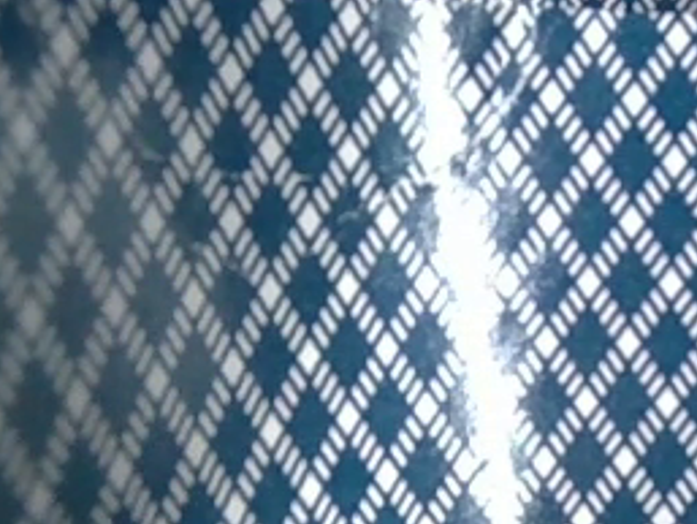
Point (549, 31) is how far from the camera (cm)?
4.9 centimetres
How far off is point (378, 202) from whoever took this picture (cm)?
5.1 centimetres
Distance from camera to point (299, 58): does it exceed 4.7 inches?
no
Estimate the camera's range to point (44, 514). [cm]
4.7 centimetres
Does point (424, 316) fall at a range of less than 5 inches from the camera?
yes
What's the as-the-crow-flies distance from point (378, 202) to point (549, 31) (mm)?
11 millimetres
